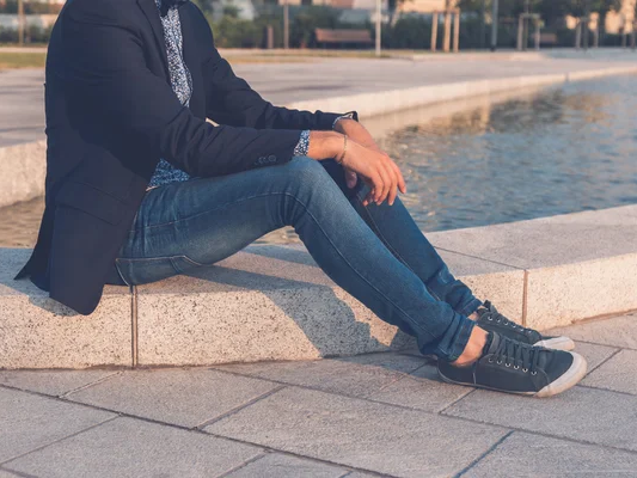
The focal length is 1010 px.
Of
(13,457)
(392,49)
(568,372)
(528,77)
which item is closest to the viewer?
(13,457)

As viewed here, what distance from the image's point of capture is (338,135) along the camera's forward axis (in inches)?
146

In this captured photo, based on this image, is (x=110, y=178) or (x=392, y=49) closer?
(x=110, y=178)

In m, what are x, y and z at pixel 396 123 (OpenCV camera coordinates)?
(1.09, -1.61, 14.08)

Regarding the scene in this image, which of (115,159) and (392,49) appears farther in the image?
(392,49)

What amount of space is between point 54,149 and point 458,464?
1.79 metres

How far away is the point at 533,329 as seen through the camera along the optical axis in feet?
14.4

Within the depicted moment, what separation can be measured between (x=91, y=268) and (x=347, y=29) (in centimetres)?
4685

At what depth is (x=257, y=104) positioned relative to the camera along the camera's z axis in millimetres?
4346

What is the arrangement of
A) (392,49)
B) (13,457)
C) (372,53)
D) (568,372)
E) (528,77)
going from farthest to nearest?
(392,49), (372,53), (528,77), (568,372), (13,457)

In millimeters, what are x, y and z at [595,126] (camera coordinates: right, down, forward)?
(3938, -1604, 14294)

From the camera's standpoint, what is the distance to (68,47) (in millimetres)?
3506

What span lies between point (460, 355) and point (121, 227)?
129 cm

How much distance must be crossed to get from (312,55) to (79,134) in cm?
3329

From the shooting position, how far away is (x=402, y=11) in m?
58.1

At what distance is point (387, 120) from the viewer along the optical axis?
47.8ft

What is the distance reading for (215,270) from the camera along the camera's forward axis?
4219mm

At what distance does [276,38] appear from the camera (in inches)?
1771

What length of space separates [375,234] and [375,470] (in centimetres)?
103

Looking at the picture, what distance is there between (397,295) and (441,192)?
5043 millimetres

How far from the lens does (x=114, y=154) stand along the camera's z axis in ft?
11.6

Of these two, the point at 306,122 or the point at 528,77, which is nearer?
the point at 306,122

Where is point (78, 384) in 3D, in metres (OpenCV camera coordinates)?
(-0.89, 0.54, 3.75)
